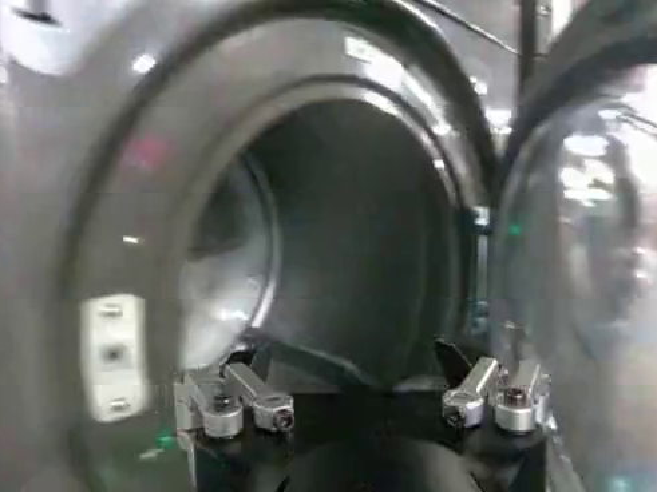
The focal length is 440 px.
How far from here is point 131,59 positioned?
0.279m

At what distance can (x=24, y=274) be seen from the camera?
25.6 centimetres

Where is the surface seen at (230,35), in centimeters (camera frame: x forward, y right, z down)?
(31.9, -7.0, -15.1)

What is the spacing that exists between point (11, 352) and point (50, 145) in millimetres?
122

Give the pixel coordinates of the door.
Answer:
(632,269)

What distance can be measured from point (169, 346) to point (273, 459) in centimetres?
21.6

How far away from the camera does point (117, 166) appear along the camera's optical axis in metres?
0.282

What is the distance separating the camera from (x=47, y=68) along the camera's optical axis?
0.253 meters

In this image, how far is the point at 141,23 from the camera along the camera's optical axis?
0.917 ft

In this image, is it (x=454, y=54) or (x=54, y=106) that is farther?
(x=454, y=54)

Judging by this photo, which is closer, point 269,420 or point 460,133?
point 269,420

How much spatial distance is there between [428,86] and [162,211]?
319 mm

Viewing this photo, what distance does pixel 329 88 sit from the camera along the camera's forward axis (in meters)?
0.403

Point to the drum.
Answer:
(337, 239)

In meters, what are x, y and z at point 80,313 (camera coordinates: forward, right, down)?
(0.277, -0.154, 0.042)

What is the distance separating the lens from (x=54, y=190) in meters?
0.261

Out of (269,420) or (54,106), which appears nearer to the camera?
(269,420)

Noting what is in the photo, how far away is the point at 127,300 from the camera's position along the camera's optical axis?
298 mm

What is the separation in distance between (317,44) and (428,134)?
0.550 feet
